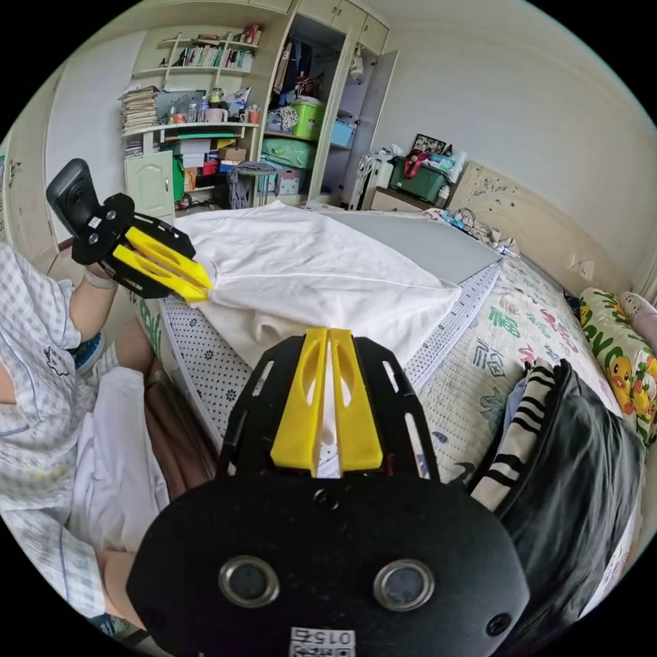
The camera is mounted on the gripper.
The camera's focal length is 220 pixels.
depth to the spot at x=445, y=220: 141 cm.
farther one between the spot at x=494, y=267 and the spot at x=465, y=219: The spot at x=465, y=219.
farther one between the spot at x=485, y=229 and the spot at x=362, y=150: The spot at x=362, y=150.
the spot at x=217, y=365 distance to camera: 21 cm.
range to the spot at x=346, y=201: 264 cm.
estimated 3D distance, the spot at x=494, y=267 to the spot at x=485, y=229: 95 cm.
